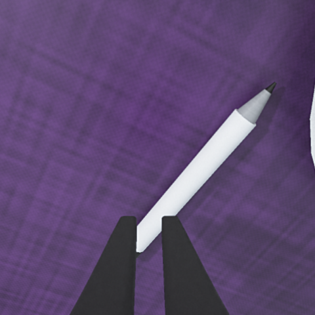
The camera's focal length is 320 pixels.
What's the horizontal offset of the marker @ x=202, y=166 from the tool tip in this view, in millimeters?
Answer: Close to 26mm to the right.
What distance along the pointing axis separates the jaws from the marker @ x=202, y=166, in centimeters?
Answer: I'd say 2.5cm.
